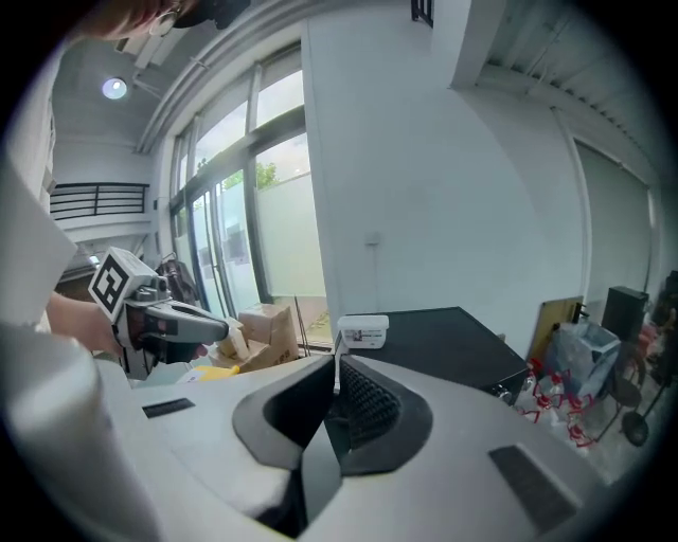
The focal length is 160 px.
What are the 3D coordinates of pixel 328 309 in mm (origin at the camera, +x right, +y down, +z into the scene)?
(-69, 283, 1212)

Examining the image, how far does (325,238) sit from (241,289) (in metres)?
1.565

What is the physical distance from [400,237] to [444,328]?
0.629 meters

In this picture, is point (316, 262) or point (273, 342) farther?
point (316, 262)

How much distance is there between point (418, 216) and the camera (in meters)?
0.921

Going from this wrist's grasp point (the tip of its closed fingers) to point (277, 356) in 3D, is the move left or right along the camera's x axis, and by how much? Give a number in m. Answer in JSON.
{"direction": "left", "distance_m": 0.541}

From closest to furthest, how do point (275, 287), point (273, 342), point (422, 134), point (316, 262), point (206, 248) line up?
1. point (422, 134)
2. point (273, 342)
3. point (316, 262)
4. point (275, 287)
5. point (206, 248)

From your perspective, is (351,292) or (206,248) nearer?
(351,292)

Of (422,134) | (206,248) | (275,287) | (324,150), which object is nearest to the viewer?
(422,134)

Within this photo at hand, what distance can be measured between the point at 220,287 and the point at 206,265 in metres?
0.526

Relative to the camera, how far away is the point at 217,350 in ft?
3.678

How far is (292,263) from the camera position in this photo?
1609 millimetres

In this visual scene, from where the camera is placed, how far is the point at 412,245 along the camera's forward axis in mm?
966

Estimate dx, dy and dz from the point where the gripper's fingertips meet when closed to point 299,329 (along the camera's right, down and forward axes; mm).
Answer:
(-414, 568, 1556)

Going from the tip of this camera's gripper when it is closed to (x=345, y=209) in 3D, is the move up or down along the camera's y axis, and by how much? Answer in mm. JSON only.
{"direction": "up", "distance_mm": 495}

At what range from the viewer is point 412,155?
33.40 inches

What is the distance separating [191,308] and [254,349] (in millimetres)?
1198

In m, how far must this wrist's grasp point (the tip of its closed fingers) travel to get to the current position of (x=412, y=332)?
0.575

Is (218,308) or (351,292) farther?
(218,308)

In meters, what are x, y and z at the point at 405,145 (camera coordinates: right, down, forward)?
(0.448, -0.850, 0.846)

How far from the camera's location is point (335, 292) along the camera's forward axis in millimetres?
1174

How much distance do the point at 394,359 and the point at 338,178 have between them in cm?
111.3

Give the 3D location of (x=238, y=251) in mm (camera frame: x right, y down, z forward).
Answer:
(-1285, -283, 1870)

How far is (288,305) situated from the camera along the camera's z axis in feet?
5.093

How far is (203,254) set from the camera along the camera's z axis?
213.6 cm

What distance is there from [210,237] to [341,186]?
7.162 ft

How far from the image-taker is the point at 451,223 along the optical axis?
862 mm
